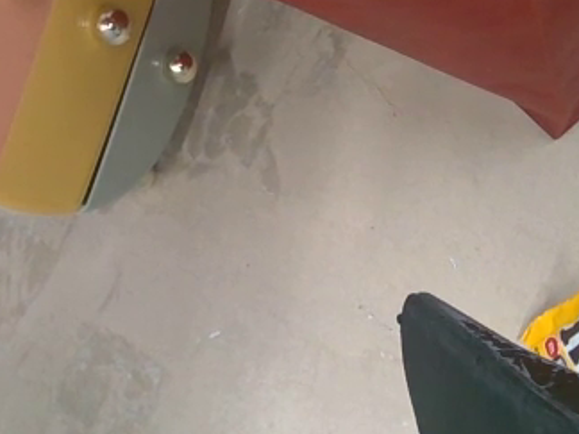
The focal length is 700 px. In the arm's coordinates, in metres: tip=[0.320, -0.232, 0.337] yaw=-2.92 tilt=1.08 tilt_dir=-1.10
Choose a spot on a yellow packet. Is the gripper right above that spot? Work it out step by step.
Yellow packet: at (578, 334)
Going straight down, the gripper lands at: (429, 321)
Offset right in the picture ~ 0.082 m
Offset up in the picture ~ -0.007 m
Picture right, in the arm's axes = (cos(yaw), sin(yaw)) = (cos(-2.92), sin(-2.92)) = (-0.976, -0.220)
Picture up, in the arm's axes = (-sin(yaw), cos(yaw)) = (0.220, -0.976)
Move = offset right * picture right + offset up * picture up = 0.082 * (-0.976, -0.220) + (-0.007) * (0.220, -0.976) = (-0.082, -0.011) m
New position = tip + move = (0.320, -0.232) + (-0.082, -0.011) = (0.238, -0.243) m
Length of the move = sqrt((-0.082)**2 + (-0.011)**2) = 0.083 m
Lined up (within 0.02 m)? 0.083 >= 0.02, so no
